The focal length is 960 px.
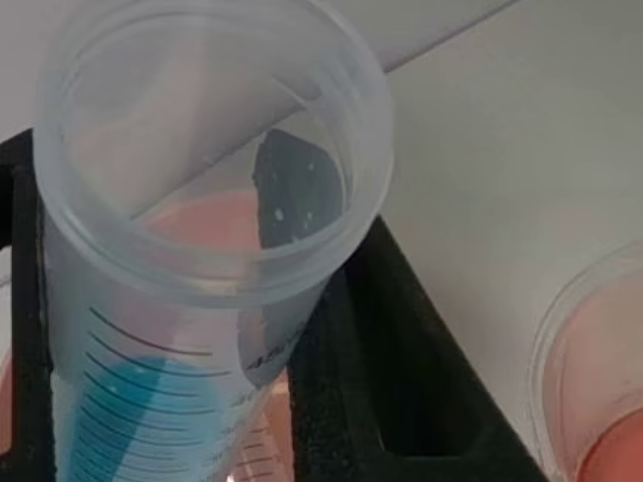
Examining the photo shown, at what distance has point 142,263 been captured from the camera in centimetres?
8.8

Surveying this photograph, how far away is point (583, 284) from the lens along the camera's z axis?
0.844 feet

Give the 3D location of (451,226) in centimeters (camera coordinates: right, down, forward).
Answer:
(4.7, -0.6, 39.0)

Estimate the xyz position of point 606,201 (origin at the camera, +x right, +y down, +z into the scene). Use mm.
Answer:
(99, -15, 382)

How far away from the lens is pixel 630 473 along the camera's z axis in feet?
1.081

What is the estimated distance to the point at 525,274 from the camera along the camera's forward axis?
1.232 feet

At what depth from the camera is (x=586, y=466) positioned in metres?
0.331

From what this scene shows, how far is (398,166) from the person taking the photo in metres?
0.409

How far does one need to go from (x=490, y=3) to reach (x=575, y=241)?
114mm

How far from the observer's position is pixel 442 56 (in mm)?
428

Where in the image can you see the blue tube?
(170, 320)

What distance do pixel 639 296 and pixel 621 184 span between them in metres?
0.119

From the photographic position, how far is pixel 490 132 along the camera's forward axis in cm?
40.6
